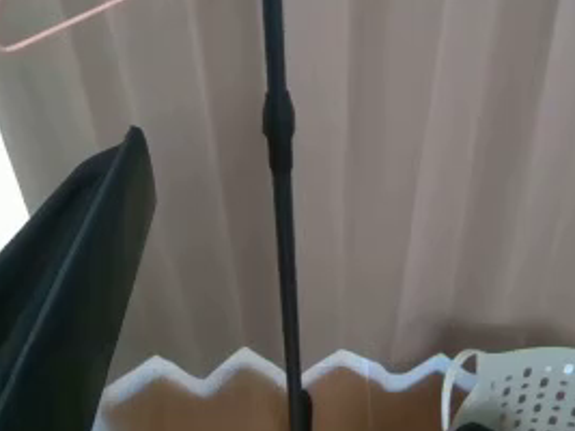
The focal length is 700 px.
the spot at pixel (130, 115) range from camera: 99.8 cm
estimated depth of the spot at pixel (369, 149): 105.7 cm
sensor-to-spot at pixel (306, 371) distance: 142.9 cm
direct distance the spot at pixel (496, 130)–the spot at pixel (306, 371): 66.4 cm
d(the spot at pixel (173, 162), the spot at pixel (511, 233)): 55.6 cm
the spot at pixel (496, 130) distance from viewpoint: 100.8 cm
